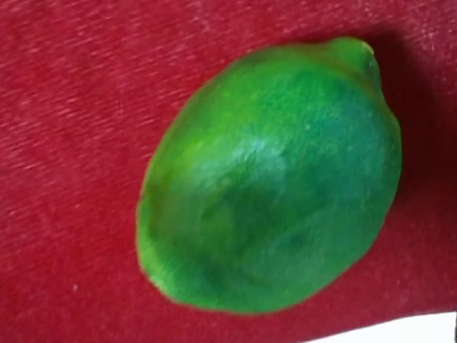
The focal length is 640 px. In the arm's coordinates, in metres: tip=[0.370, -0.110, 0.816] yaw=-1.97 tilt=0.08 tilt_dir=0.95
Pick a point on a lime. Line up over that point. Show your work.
Lime: pixel (271, 177)
Spot straight below the gripper: (222, 208)
Gap right in the image ~ 0.011 m
Gap up in the image ~ 0.008 m
Image right, in the arm's axes = (cos(yaw), sin(yaw)) = (cos(-1.97), sin(-1.97)) = (-0.389, -0.921)
Image up, in the arm's axes = (-sin(yaw), cos(yaw)) = (0.921, -0.389)
Move = gap right * image right + gap up * image up = 0.011 * (-0.389, -0.921) + 0.008 * (0.921, -0.389) = (0.003, -0.013) m
Goal = tip + move = (0.370, -0.110) + (0.003, -0.013) = (0.373, -0.123) m
Length of the move = sqrt(0.003**2 + (-0.013)**2) = 0.013 m
Lined up to begin with (within 0.02 m)? 0.013 < 0.02, so yes
